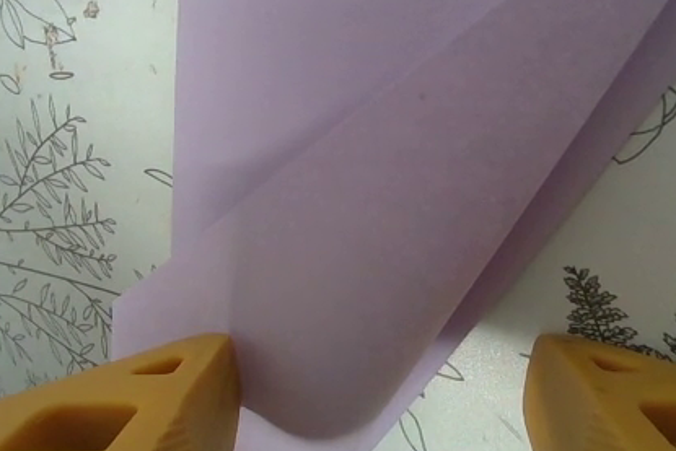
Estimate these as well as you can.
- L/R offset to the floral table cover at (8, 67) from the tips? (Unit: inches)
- Left 3.3 inches
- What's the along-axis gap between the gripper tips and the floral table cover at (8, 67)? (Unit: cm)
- Around 6.4 centimeters
